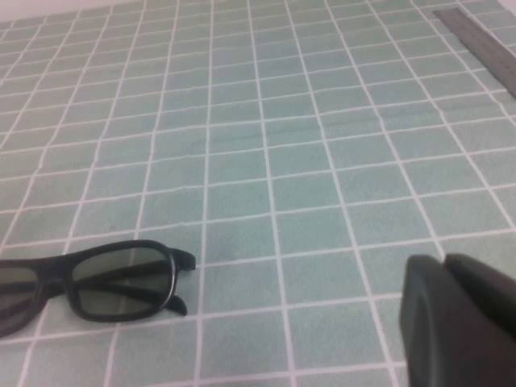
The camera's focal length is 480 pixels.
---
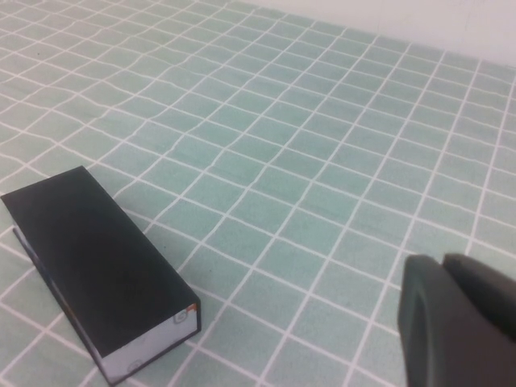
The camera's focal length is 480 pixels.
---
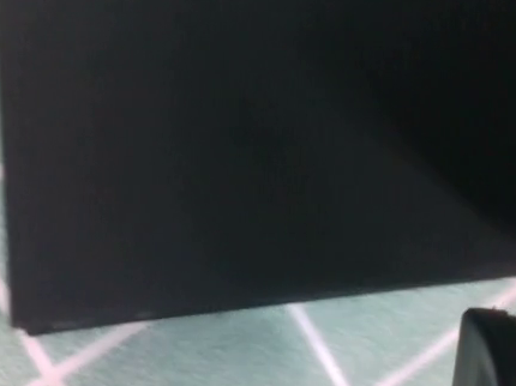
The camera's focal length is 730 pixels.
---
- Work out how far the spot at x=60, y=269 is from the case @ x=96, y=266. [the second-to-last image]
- 2.2 cm
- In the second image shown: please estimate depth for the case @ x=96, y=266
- 32.0 cm
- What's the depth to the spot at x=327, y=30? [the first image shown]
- 54.3 cm
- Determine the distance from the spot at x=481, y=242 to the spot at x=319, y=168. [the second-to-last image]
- 15.6 cm
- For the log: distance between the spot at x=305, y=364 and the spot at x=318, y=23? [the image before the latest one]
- 58.5 cm
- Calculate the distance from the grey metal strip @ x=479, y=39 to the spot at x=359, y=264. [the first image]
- 31.6 cm
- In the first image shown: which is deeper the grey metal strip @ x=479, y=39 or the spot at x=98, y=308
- the grey metal strip @ x=479, y=39
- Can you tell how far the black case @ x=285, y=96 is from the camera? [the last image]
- 16.1 cm
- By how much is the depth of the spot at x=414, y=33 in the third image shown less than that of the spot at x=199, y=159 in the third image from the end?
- 21.2 cm
